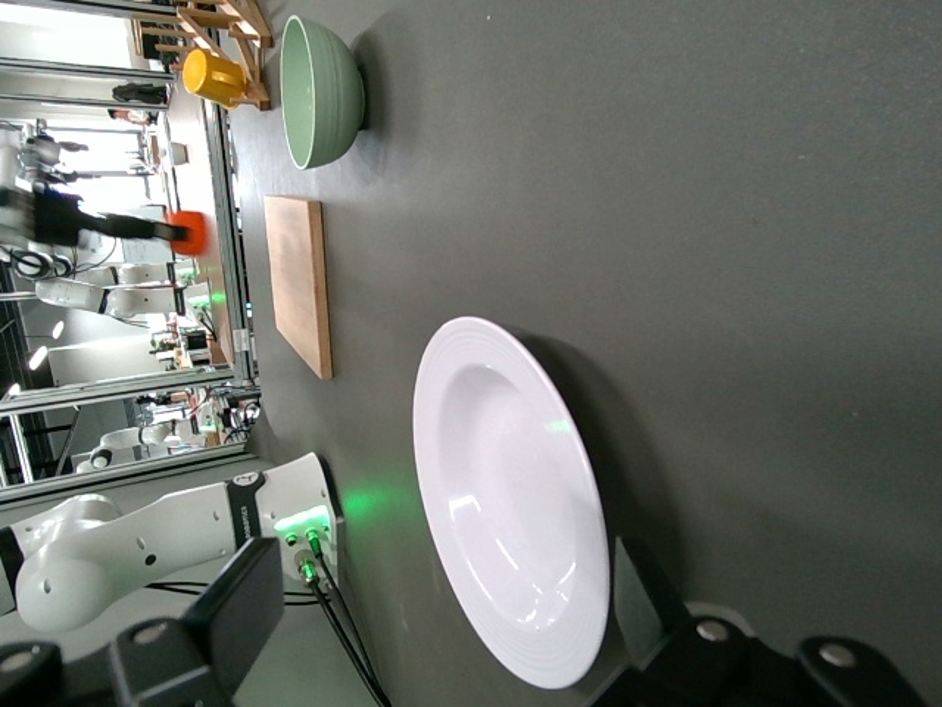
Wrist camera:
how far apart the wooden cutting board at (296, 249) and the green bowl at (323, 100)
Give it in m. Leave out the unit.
0.343
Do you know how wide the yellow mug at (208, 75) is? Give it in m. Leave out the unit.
0.063
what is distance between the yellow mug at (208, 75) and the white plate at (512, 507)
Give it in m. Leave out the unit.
0.848
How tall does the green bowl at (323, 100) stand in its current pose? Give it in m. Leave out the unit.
0.056
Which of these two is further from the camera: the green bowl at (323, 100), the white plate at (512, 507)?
green bowl
